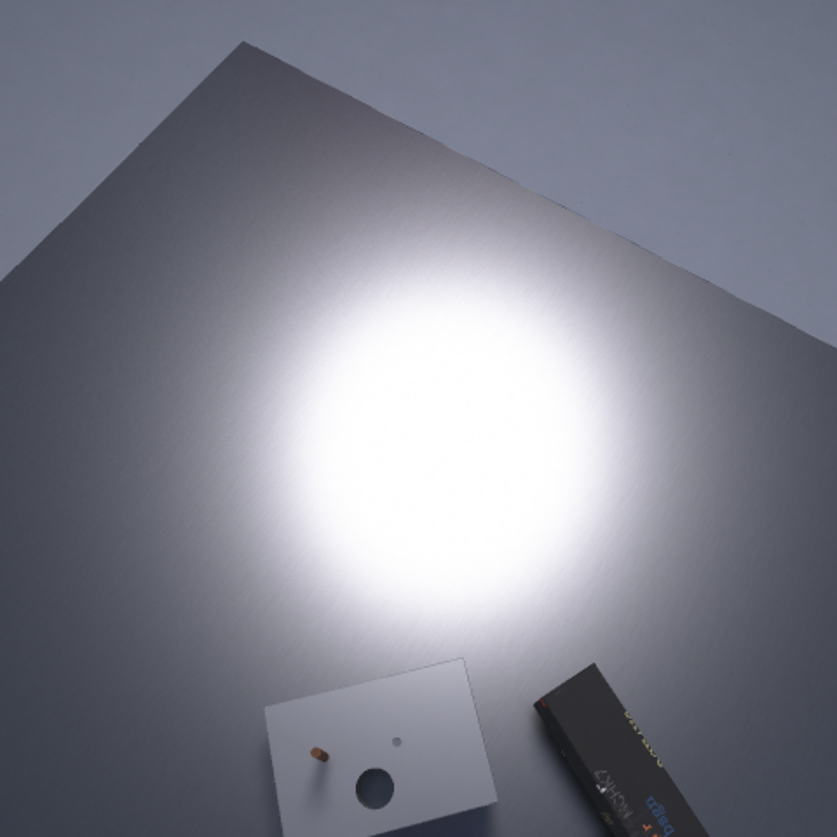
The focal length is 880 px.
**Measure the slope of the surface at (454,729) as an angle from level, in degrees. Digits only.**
0

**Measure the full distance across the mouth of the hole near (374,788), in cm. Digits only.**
2

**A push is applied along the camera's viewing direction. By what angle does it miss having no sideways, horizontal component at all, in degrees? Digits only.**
24

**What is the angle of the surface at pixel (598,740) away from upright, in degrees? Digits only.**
90

